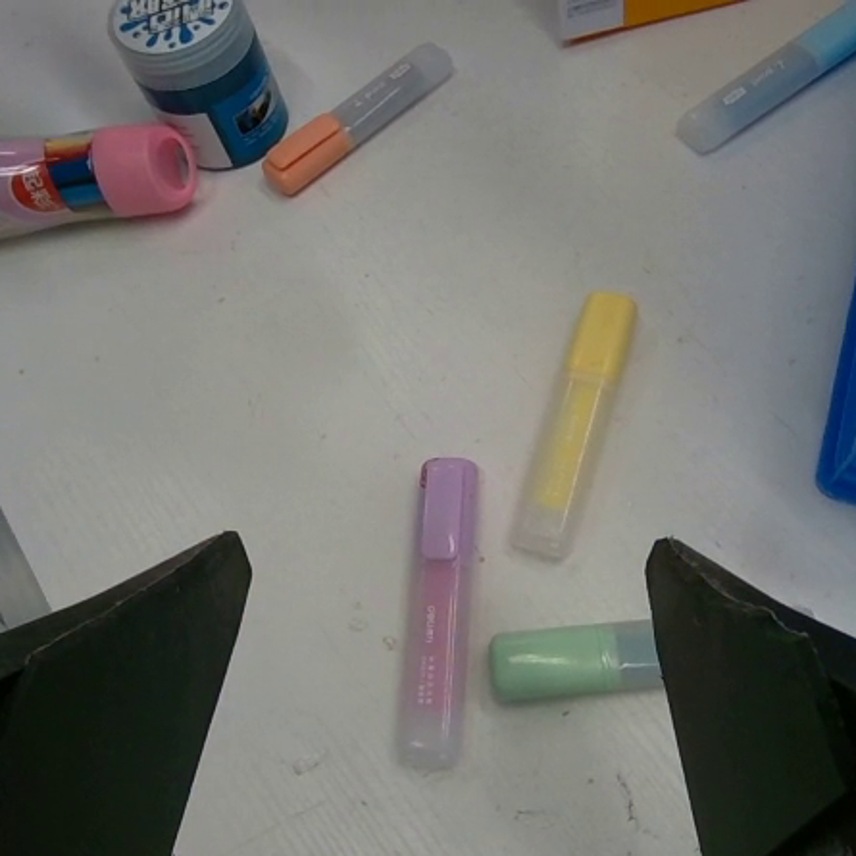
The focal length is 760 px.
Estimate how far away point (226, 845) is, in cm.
27.0
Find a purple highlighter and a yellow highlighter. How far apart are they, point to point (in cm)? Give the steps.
Purple highlighter: at (439, 608), depth: about 28.2 cm
Yellow highlighter: at (574, 422), depth: about 30.4 cm
Difference across the image: about 8.9 cm
Depth difference = 30.4 - 28.2 = 2.2 cm
Distance = sqrt(difference across the image^2 + depth difference^2) = sqrt(8.9^2 + 2.2^2) = 9.2 cm
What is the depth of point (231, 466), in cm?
33.0
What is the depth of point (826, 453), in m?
0.297
